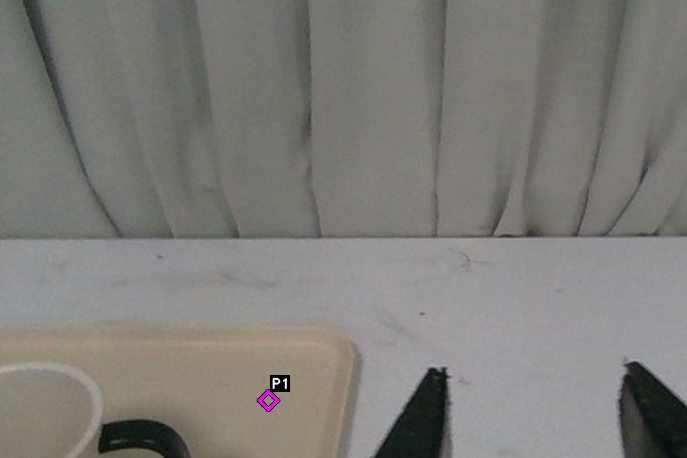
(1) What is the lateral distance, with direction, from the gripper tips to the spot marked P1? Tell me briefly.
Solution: 12.1 centimeters to the left.
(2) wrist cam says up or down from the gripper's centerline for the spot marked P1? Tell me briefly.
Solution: Down from the camera's view.
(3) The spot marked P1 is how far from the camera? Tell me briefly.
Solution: About 45.1 centimeters from the camera.
